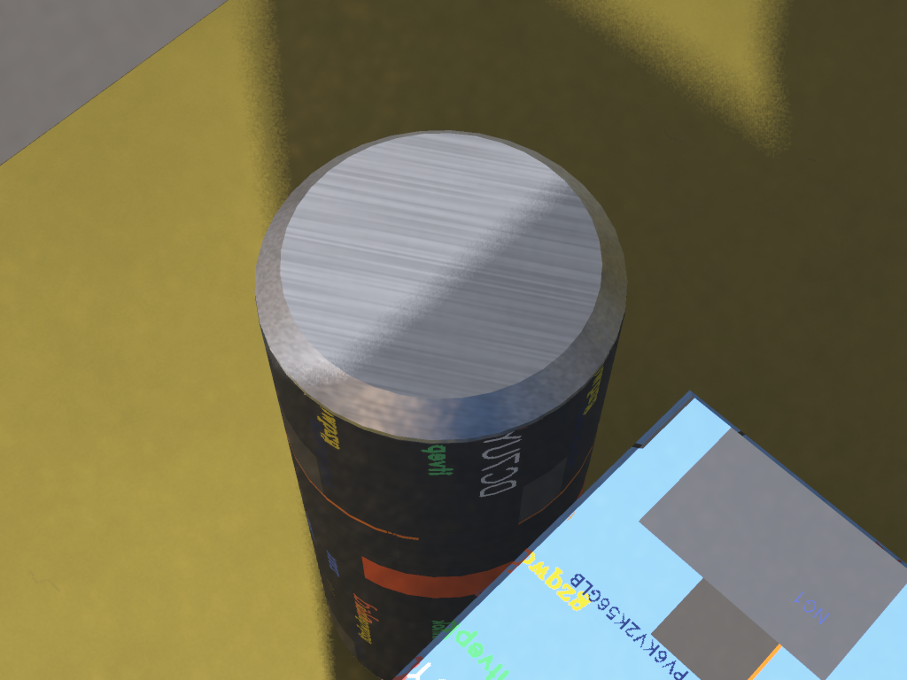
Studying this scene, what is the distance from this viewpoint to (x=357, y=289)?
0.557 feet

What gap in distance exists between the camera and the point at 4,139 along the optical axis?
124.4 centimetres

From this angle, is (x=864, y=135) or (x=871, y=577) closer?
(x=871, y=577)

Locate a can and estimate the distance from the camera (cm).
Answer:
[436, 369], 16.3 cm

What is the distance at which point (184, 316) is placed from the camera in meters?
0.325

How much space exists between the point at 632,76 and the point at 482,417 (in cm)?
23.1

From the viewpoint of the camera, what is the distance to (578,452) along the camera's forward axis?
190 mm

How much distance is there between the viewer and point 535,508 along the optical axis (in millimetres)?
193

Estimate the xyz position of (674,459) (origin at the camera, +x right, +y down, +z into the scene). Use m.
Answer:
(0.022, 0.012, 0.121)

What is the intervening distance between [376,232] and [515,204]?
0.020 metres

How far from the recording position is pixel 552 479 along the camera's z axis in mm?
188

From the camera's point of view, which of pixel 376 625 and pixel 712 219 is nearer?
pixel 376 625

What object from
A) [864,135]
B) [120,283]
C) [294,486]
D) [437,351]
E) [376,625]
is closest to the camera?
[437,351]

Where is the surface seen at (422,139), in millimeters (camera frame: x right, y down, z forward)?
(-5, -30, 184)

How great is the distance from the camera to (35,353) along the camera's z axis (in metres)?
0.319

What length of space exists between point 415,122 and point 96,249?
97mm

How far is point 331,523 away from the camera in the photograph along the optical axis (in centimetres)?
20.5

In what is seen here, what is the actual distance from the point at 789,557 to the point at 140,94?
0.962 feet
